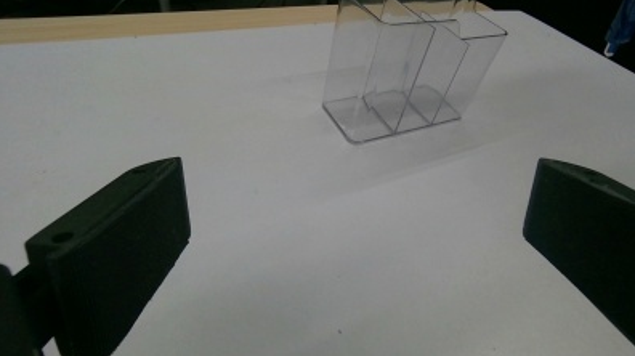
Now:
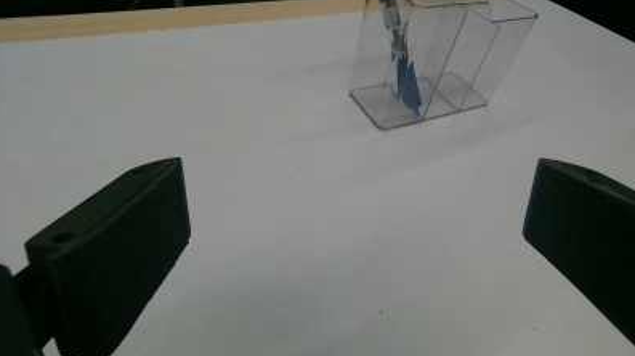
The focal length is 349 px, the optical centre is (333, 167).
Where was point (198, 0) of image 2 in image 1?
[185, 2]
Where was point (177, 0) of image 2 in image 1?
[163, 2]
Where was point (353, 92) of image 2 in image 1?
[326, 104]
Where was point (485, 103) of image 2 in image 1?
[458, 117]
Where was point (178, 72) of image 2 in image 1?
[150, 81]
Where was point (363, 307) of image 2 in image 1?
[324, 324]
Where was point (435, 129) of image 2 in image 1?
[408, 142]
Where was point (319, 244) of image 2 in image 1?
[284, 260]
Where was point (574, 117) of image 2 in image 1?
[545, 132]
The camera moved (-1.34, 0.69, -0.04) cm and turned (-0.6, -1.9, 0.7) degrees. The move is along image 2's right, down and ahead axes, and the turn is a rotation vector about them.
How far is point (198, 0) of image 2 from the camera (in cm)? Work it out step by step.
Match in image 1: (185, 2)
Lens distortion: small
With the camera's turn undone = (185, 2) rotated by (0.6, 1.9, -0.7) degrees = (196, 2)
Shift in x = 196 − 198 = -2 px, too small to triangulate
Depth by eye ≈ 177.3 cm
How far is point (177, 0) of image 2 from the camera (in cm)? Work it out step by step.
Match in image 1: (163, 2)
Lens distortion: small
With the camera's turn undone = (163, 2) rotated by (0.6, 1.9, -0.7) degrees = (174, 2)
Shift in x = 174 − 177 = -3 px, too small to triangulate
Depth by eye ≈ 146.2 cm
